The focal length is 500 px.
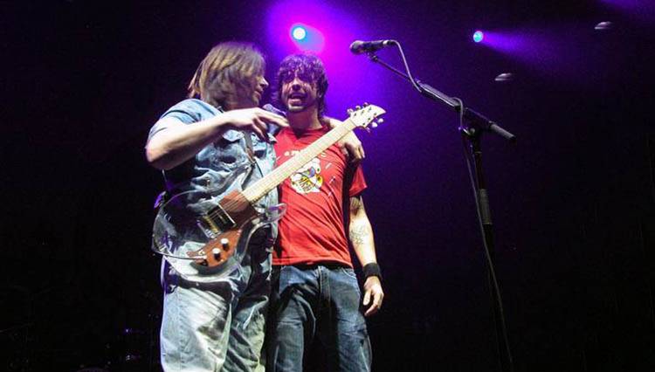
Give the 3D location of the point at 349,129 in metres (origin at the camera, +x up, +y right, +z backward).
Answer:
(0.27, 0.11, -2.43)

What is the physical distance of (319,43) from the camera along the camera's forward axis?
14.7 ft

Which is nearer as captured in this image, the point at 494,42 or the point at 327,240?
the point at 327,240

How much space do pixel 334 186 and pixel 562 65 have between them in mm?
3357

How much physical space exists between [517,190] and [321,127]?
3.13 metres

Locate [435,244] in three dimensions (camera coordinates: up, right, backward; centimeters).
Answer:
(-59, 108, -502)

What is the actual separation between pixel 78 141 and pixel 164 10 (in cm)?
156

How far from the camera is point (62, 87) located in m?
4.67

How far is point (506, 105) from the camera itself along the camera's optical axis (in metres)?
5.05

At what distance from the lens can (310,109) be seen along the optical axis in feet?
8.63

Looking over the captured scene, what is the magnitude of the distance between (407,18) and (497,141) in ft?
5.37

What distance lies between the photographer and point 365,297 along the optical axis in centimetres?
228

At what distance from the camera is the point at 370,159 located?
505 centimetres

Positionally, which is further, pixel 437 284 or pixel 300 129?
pixel 437 284

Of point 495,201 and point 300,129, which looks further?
point 495,201

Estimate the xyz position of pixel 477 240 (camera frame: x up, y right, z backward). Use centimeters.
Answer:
(-54, 147, -495)

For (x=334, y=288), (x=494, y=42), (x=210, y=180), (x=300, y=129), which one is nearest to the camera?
(x=210, y=180)

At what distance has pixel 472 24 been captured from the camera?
14.6 ft

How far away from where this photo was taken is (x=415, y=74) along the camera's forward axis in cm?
491

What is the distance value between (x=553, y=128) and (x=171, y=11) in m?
3.74

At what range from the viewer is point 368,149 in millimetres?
4973

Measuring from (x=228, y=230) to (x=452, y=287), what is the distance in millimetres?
3556

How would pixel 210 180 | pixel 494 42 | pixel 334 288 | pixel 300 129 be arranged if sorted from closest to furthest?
pixel 210 180 < pixel 334 288 < pixel 300 129 < pixel 494 42
